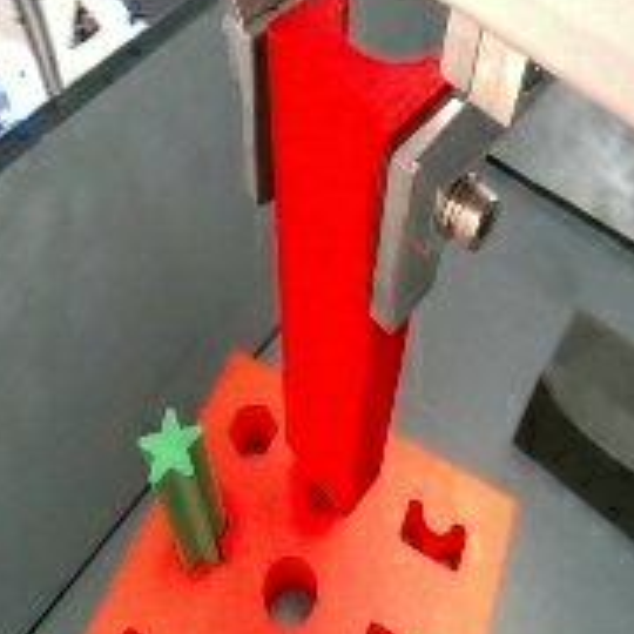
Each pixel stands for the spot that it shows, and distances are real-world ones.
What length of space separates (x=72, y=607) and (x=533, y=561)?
347 millimetres

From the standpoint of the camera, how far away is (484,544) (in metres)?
0.372

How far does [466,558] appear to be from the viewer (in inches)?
14.45

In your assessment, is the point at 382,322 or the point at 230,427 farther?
the point at 230,427

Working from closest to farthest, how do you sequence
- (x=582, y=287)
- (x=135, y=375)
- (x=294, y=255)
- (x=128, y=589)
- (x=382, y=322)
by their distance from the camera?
(x=382, y=322)
(x=294, y=255)
(x=128, y=589)
(x=135, y=375)
(x=582, y=287)

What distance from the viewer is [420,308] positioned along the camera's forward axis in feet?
1.749

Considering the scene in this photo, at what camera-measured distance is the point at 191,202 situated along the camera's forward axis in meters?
0.464

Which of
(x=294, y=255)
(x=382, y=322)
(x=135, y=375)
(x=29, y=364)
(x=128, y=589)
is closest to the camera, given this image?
(x=382, y=322)

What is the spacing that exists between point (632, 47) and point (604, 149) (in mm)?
573

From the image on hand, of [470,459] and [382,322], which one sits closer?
[382,322]

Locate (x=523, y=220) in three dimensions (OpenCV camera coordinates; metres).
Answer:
(0.216, -0.076, 0.588)

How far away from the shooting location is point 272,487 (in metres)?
0.391

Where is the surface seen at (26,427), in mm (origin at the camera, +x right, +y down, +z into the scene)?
(-209, 60, 386)

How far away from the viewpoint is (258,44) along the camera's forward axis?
0.134 metres

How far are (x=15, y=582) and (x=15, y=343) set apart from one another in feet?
0.421

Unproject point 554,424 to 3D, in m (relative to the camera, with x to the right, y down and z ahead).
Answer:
(0.180, 0.061, 0.420)

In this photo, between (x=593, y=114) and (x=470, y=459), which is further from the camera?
(x=593, y=114)

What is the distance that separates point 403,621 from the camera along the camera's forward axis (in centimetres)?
34.7

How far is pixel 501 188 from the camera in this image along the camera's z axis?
24.05 inches

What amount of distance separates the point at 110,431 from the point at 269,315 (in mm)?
159

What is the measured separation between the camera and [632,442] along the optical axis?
0.456m

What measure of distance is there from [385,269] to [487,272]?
0.450m

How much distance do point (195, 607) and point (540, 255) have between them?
41.7 centimetres
